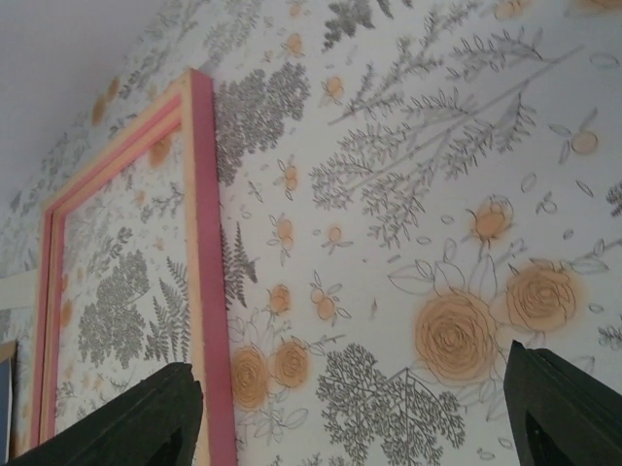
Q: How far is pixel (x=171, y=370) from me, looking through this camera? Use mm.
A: 88
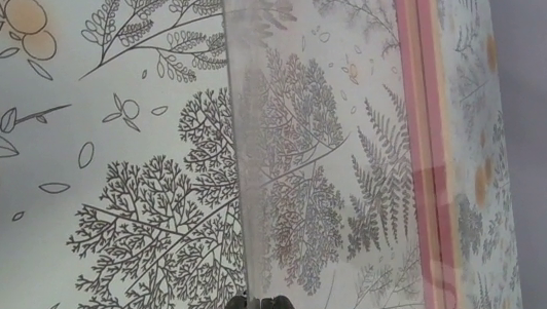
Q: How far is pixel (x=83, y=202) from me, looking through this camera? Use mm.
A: 116
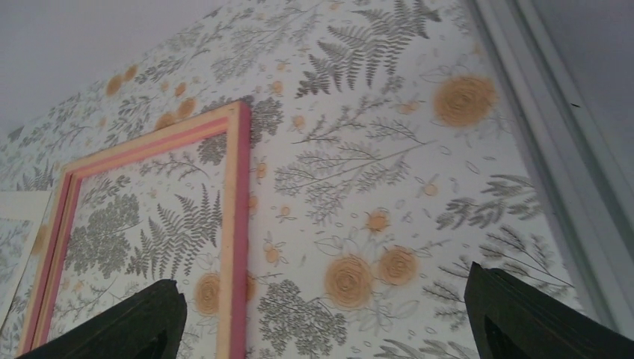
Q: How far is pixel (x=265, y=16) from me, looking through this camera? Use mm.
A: 402
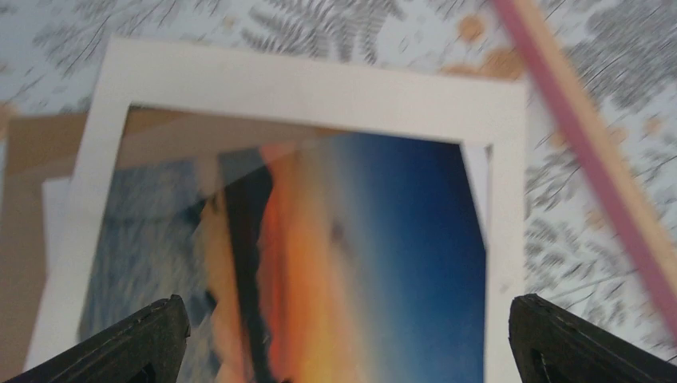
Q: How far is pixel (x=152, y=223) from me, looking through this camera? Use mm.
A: 225
